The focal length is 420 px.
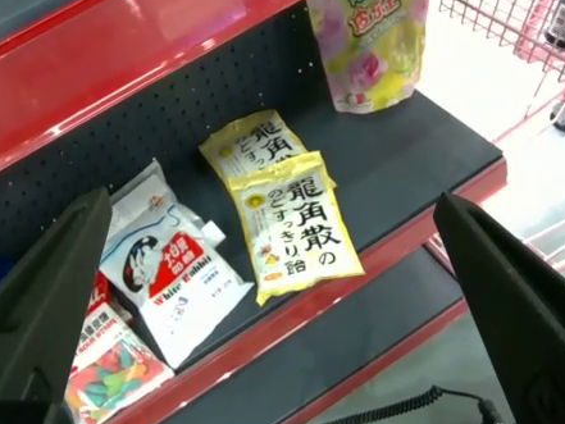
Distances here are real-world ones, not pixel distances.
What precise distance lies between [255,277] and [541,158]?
3.117 ft

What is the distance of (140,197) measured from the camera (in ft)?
1.834

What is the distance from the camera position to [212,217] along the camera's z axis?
592 millimetres

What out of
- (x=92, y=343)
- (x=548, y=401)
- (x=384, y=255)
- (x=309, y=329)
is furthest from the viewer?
(x=309, y=329)

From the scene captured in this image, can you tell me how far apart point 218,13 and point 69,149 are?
1.429 feet

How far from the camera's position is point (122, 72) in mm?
176

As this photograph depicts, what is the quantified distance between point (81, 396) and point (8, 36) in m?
0.446

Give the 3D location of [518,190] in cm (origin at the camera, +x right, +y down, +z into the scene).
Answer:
(58.9, -5.3, 112.6)

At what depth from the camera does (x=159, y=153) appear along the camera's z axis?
0.626 metres

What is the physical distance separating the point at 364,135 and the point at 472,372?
2.014 ft

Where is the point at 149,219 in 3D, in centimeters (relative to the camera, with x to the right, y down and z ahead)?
(-17.6, 1.1, 54.7)

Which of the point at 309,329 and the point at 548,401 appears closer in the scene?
the point at 548,401

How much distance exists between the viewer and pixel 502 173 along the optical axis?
60.6cm

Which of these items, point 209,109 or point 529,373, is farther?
point 209,109

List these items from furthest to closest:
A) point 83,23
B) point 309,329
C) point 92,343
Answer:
point 309,329
point 92,343
point 83,23

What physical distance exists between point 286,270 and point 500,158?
329 millimetres

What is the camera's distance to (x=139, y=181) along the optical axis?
2.018 ft

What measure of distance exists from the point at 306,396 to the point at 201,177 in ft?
1.592

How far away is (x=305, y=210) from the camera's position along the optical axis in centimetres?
55.5

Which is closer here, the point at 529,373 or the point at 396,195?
the point at 529,373

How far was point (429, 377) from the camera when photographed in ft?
3.076

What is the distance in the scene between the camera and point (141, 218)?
549mm

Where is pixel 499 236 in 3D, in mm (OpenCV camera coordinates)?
(53, 6, 110)
